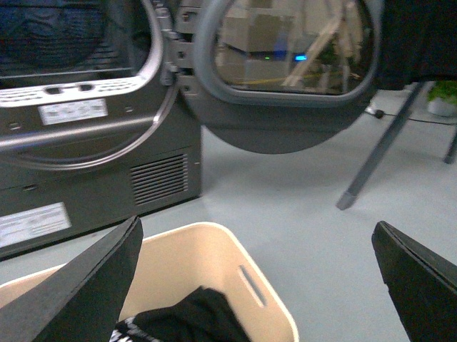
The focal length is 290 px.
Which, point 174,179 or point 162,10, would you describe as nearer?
point 162,10

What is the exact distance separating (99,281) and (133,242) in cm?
2.1

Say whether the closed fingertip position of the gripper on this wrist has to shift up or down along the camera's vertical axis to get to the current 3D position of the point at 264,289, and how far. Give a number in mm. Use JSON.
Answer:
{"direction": "down", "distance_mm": 118}

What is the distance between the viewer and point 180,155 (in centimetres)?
82.3

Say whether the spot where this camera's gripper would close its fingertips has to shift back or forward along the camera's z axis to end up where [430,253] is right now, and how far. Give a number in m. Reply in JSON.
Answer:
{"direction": "back", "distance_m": 0.020}

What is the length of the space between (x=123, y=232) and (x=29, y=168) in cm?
68.9

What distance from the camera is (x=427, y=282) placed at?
7.6 centimetres

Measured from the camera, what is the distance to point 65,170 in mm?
674

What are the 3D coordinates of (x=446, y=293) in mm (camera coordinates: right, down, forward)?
(54, 29, 70)

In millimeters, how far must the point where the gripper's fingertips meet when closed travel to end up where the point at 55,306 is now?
62

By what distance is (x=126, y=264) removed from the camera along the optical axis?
0.09 m

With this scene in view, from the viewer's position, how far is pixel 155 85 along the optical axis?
700mm

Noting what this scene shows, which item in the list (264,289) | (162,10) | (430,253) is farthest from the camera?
(162,10)

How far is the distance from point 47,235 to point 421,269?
0.85 metres

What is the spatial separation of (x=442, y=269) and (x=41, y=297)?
98 mm

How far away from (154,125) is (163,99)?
2.83 inches

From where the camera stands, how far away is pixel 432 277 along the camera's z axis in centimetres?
7.4

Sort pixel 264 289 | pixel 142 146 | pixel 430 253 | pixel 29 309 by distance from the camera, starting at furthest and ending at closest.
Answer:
pixel 142 146 → pixel 264 289 → pixel 430 253 → pixel 29 309

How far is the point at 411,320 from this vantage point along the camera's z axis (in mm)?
82

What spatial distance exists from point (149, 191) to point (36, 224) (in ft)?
0.95

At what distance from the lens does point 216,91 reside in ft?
2.17

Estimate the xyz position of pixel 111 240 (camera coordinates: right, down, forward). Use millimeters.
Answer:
(-34, 19, 83)

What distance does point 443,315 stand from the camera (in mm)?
71

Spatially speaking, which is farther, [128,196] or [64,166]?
[128,196]

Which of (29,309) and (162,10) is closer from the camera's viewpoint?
(29,309)

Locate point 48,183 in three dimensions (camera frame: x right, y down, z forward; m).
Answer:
(-0.431, 0.018, 0.679)

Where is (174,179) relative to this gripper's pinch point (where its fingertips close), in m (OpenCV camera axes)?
(-0.168, -0.007, 0.746)
